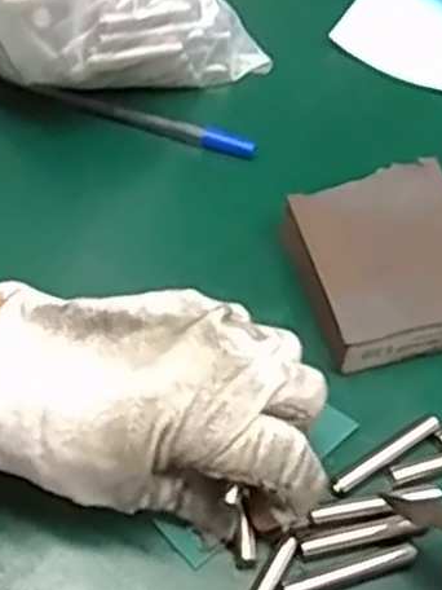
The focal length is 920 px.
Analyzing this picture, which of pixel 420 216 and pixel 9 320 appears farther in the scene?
pixel 420 216

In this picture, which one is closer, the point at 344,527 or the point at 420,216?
the point at 344,527

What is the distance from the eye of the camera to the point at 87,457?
28.3 cm

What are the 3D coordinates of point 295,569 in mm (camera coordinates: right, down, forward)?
(26, 95, 312)

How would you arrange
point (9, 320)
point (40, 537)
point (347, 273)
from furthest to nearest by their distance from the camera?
point (347, 273) → point (40, 537) → point (9, 320)

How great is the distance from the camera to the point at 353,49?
0.470 m

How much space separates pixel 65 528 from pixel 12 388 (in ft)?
0.227

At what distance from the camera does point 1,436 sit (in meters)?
0.282

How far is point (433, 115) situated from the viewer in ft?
1.484

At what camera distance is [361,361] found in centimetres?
35.4

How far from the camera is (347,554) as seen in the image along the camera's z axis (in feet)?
1.033

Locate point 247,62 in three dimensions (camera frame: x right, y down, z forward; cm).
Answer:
(1.4, -11.4, 46.5)

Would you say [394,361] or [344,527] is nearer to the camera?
[344,527]

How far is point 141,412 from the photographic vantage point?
0.916ft

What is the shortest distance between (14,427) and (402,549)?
13.7 cm

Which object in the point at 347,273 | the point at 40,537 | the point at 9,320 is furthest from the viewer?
the point at 347,273

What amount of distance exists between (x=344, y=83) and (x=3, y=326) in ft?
0.811

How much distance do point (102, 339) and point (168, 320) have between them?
2.9 cm

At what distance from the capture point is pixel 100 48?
0.404 meters

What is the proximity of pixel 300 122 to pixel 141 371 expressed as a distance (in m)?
0.213

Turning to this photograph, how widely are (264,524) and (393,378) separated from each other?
85 mm

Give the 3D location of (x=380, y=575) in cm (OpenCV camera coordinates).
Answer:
(5.5, 9.7, 31.2)

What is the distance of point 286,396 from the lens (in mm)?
302
